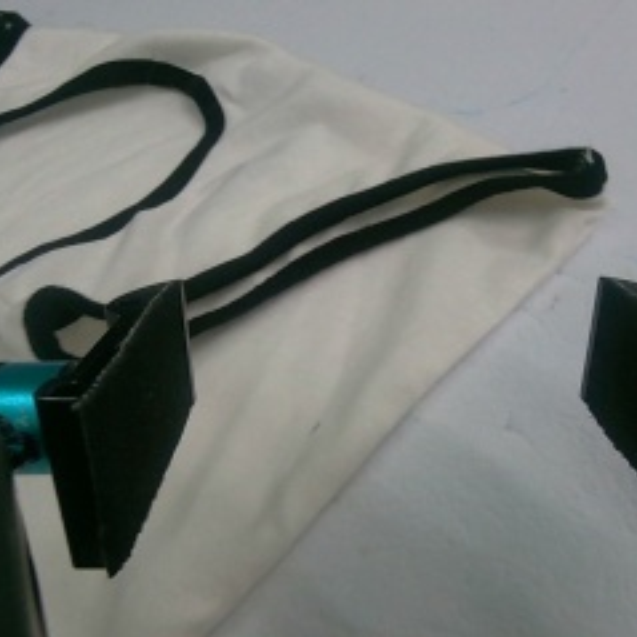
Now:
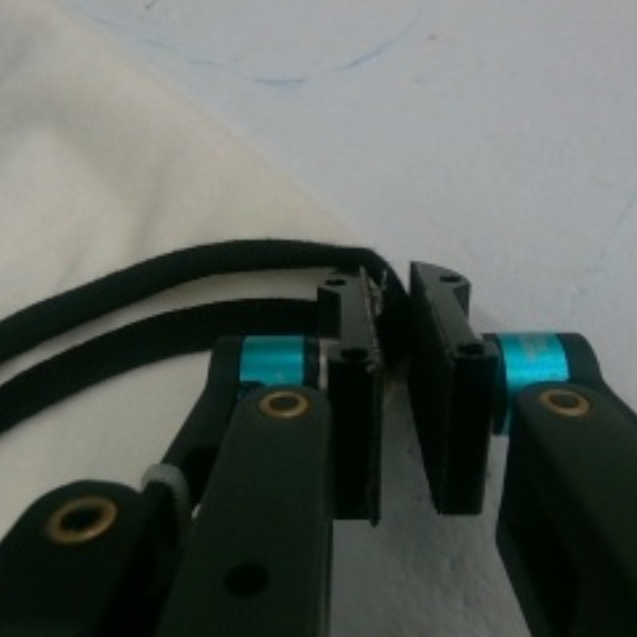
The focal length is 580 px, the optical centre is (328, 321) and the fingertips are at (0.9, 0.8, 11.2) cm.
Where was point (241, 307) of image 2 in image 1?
[480, 187]
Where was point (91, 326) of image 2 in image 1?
[383, 208]
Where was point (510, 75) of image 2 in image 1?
[621, 107]
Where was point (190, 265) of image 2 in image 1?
[450, 170]
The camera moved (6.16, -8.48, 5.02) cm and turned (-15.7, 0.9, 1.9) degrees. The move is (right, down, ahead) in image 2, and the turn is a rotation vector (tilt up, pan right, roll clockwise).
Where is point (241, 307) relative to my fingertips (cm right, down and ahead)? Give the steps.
Match in image 1: (480, 187)
Lens distortion: small
With the camera's turn undone = (480, 187) rotated by (15.7, -0.9, -1.9) degrees = (479, -1)
Disparity in y = -1 - 307 = -308 px
Pixels from centre = -1 - 321 = -322 px
Depth = (focal length · move down - pixels from centre · move ahead) / disparity = (580 · (-8.48) - (-322) · 5.02) / (-308) = (-4918.4 - (-1616.44)) / (-308) = -3301.96 / (-308) = 10.7 cm
Right of the camera = (x - centre x) · depth / focal length = (241 - 328) · 10.7 / 580 = -1.6 cm
Down from the camera = (y - centre y) · depth / focal length = (307 - 321) · 10.7 / 580 = -0.3 cm
From the fingertips = (right, down, depth) - fingertips = (-1.6, -0.3, 10.7) - (0.9, 0.8, 11.2) = (-2.5, -1.1, -0.5) cm
Between the fingers? maybe
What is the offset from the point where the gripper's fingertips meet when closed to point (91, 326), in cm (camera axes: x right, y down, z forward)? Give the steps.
Match in image 1: (383, 208)
Lens distortion: small
With the camera's turn undone = (383, 208) rotated by (15.7, -0.9, -1.9) degrees = (372, 27)
Disparity in y = 27 - 326 = -299 px
Pixels from centre = 27 - 321 = -294 px
Depth = (focal length · move down - pixels from centre · move ahead) / disparity = (580 · (-8.48) - (-294) · 5.02) / (-299) = (-4918.4 - (-1475.88)) / (-299) = -3442.52 / (-299) = 11.5 cm
Right of the camera = (x - centre x) · depth / focal length = (91 - 328) · 11.5 / 580 = -4.7 cm
Down from the camera = (y - centre y) · depth / focal length = (326 - 321) · 11.5 / 580 = 0.1 cm
From the fingertips = (right, down, depth) - fingertips = (-4.7, 0.1, 11.5) - (0.9, 0.8, 11.2) = (-5.6, -0.7, 0.3) cm
Between the fingers? no
